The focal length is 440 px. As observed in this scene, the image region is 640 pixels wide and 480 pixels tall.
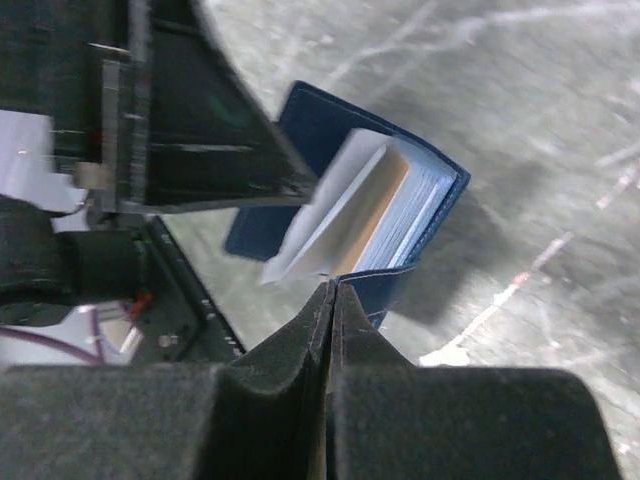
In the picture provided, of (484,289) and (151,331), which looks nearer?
(484,289)

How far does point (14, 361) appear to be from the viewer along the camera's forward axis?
0.614m

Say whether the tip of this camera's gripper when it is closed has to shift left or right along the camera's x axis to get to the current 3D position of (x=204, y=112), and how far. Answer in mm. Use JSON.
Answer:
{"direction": "left", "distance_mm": 48}

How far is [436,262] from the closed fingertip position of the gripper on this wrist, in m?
0.109

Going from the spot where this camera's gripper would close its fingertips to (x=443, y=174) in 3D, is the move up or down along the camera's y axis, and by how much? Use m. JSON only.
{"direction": "up", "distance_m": 0.047}

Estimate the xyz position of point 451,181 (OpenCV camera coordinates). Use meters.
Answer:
(0.059, -0.026, 0.190)

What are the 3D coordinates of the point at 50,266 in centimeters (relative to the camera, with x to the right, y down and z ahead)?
(-18.7, 1.8, 31.5)

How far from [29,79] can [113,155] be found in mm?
37

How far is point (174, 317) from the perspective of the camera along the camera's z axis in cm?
37.5

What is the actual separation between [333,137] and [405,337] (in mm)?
123

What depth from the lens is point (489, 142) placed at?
0.220 meters

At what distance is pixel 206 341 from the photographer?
362 mm

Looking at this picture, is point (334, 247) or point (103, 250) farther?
point (103, 250)

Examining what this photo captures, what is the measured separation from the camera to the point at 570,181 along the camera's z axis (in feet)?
0.646

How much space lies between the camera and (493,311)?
22.0 cm

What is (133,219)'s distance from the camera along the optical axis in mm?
417

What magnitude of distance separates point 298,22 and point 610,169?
219mm

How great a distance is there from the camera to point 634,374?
7.17 inches

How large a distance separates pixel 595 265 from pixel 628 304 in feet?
0.071

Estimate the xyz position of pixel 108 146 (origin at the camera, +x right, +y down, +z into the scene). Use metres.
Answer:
(-0.068, -0.030, 0.146)

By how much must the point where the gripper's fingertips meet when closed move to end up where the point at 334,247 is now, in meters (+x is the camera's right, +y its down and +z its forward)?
(0.002, -0.014, 0.064)

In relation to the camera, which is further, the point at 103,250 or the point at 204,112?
the point at 103,250

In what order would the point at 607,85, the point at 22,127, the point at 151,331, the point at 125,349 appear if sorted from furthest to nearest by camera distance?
the point at 22,127
the point at 125,349
the point at 151,331
the point at 607,85

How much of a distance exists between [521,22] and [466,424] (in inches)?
9.26

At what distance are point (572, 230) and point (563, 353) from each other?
5.9 centimetres

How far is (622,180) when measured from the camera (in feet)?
0.603

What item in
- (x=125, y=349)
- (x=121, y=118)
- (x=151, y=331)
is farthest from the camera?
(x=125, y=349)
